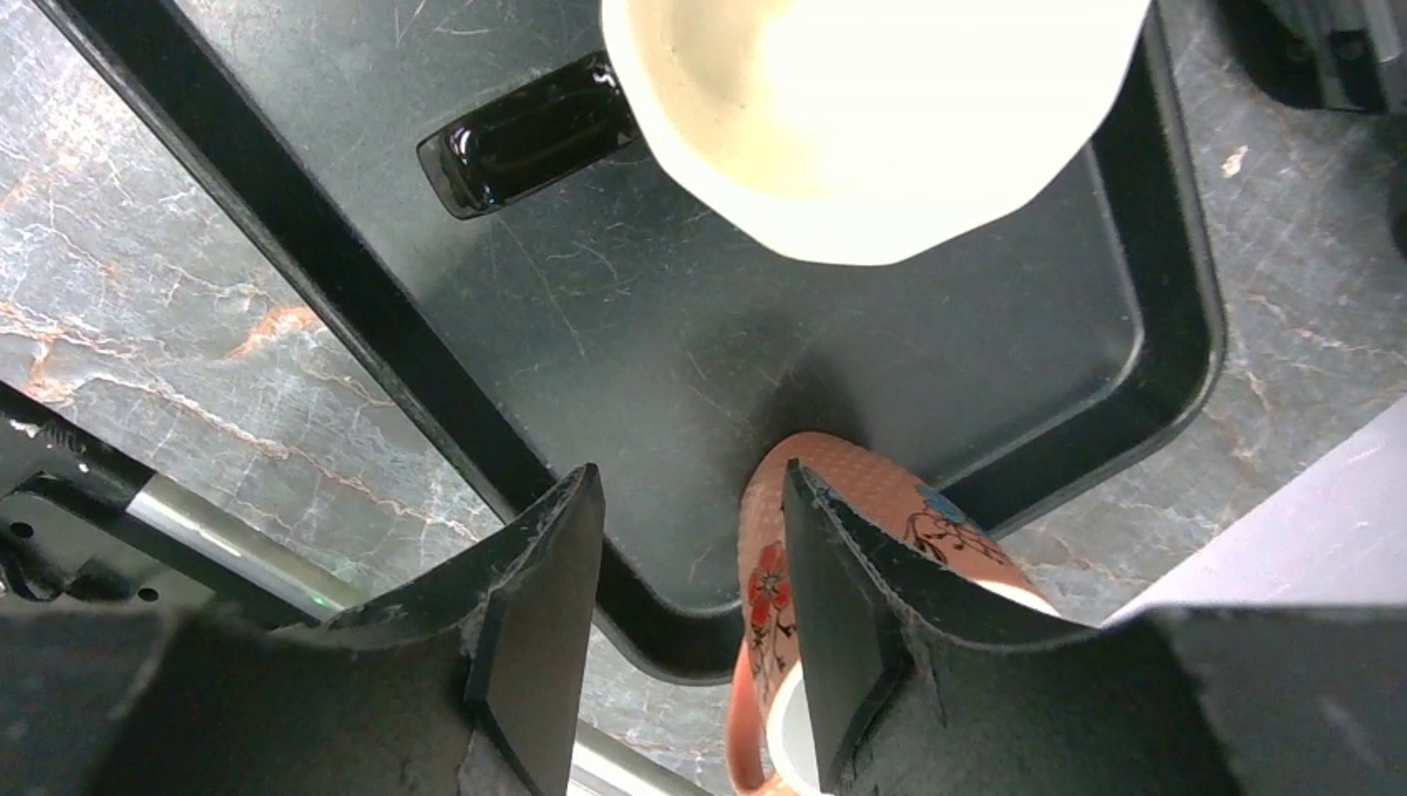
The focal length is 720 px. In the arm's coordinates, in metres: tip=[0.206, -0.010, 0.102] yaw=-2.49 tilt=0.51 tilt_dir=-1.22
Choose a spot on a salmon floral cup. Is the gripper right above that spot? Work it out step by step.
Salmon floral cup: pixel (765, 581)
Where the gripper would land: (648, 337)
Error right in the image ≈ 0.025 m
Error up in the image ≈ -0.050 m
Image right, in the arm's axes = (cos(yaw), sin(yaw)) = (cos(-2.49), sin(-2.49)) = (-0.795, -0.606)
Image up, in the arm's axes = (-sin(yaw), cos(yaw)) = (0.606, -0.795)
Move = error right × image right + error up × image up = 0.025 × (-0.795, -0.606) + (-0.050) × (0.606, -0.795) = (-0.050, 0.025) m
Goal = tip + move = (0.206, -0.010) + (-0.050, 0.025) = (0.156, 0.015) m
Distance to move = √((-0.050)² + 0.025²) = 0.056 m
Lined up (within 0.02 m)? 0.056 ≥ 0.02, so no
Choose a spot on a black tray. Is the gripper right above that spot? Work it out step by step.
Black tray: pixel (664, 330)
Where the gripper would land: (648, 337)
Error right in the image ≈ 0.005 m
Error up in the image ≈ 0.001 m
Image right, in the arm's axes = (cos(yaw), sin(yaw)) = (cos(-2.49), sin(-2.49)) = (-0.795, -0.606)
Image up, in the arm's axes = (-sin(yaw), cos(yaw)) = (0.606, -0.795)
Move = error right × image right + error up × image up = 0.005 × (-0.795, -0.606) + 0.001 × (0.606, -0.795) = (-0.003, -0.004) m
Goal = tip + move = (0.206, -0.010) + (-0.003, -0.004) = (0.203, -0.014) m
Distance to move = √((-0.003)² + (-0.004)²) = 0.005 m
Lined up (within 0.02 m)? 0.005 < 0.02, so yes
